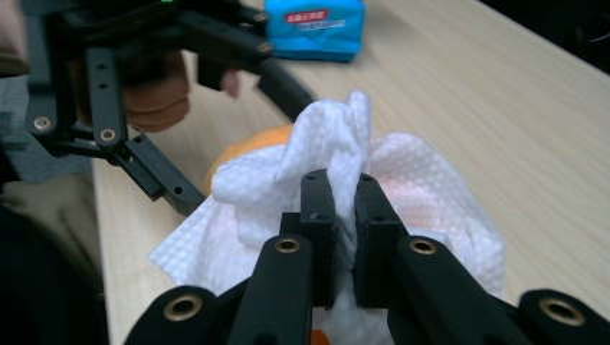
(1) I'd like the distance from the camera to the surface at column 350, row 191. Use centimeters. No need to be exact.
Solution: 9 cm
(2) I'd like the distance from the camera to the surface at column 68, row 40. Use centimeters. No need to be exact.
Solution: 15 cm
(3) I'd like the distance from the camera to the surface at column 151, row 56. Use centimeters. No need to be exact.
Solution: 17 cm
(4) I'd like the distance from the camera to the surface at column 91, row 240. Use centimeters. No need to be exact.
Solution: 31 cm
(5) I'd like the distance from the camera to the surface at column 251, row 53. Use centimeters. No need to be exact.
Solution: 17 cm
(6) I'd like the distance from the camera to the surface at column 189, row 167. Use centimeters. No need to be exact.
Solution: 27 cm
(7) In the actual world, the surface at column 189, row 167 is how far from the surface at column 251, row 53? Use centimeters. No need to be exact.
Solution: 13 cm
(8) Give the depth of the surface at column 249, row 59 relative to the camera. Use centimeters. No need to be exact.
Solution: 17 cm
